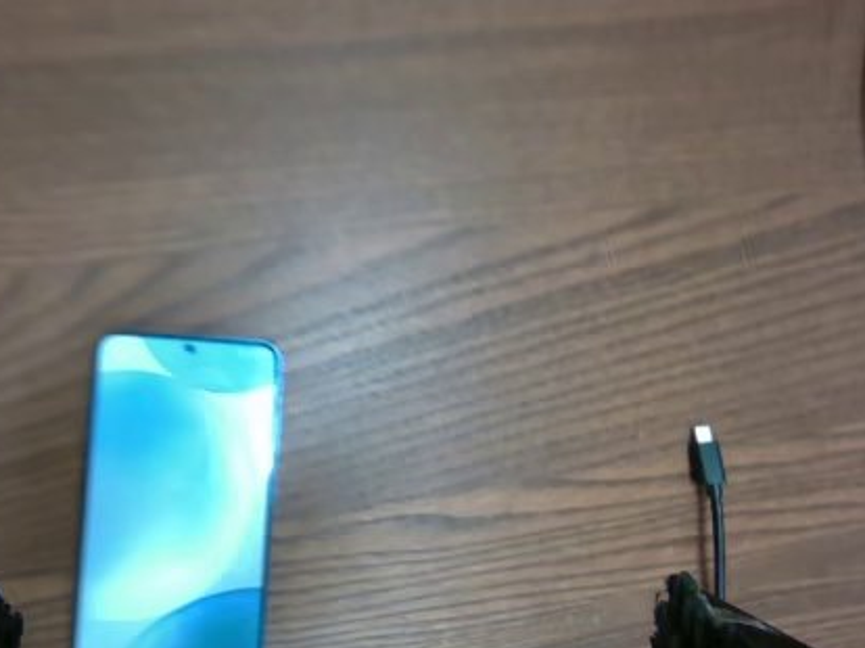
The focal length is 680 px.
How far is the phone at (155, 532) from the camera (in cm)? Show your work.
Actual span ≈ 7.3 cm
Edge pixels: (82, 527), (268, 541)
Apparent span = √((268 - 82)² + (541 - 527)²) = 187 px
Distance = focal length · actual span / apparent span = 680 · 7.3 / 187 = 26.5 cm
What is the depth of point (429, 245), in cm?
30.7
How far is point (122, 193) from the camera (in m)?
0.29
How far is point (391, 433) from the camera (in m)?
0.30
